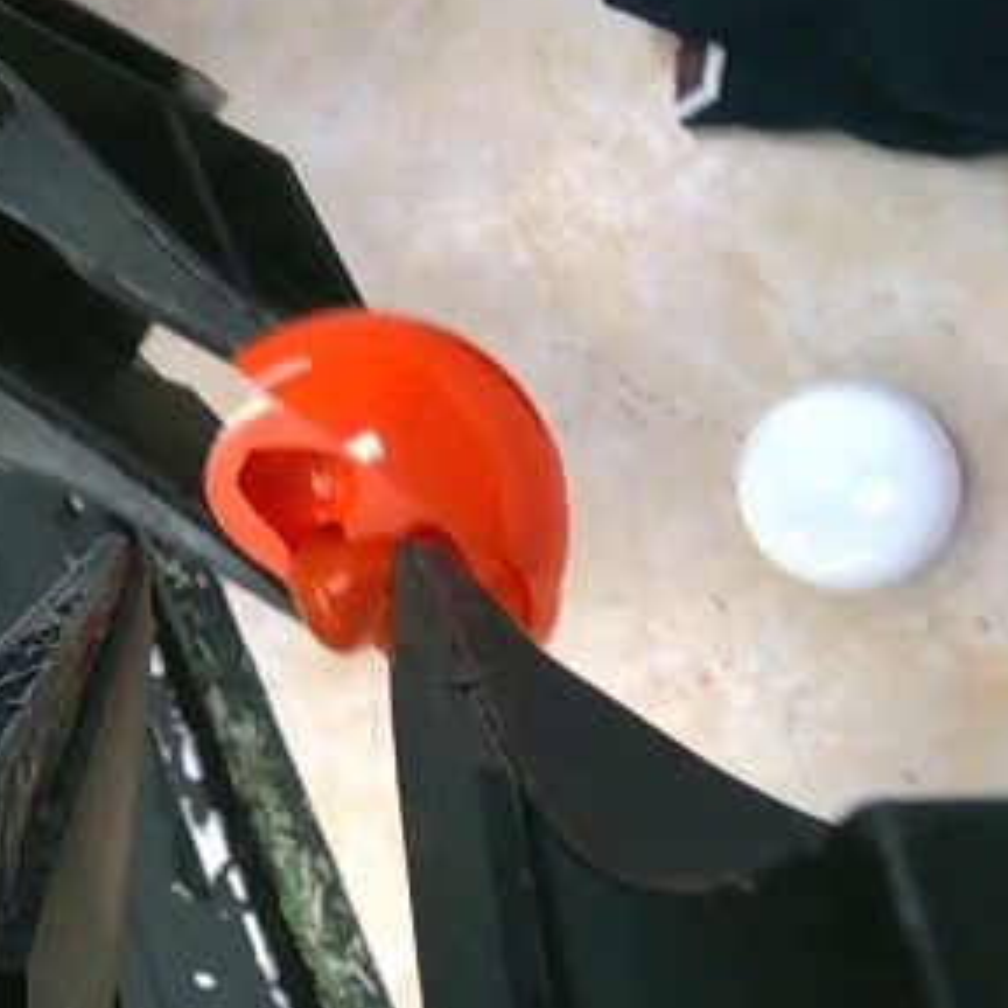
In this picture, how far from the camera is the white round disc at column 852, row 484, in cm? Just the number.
31.1
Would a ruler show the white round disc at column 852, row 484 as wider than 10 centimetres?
No
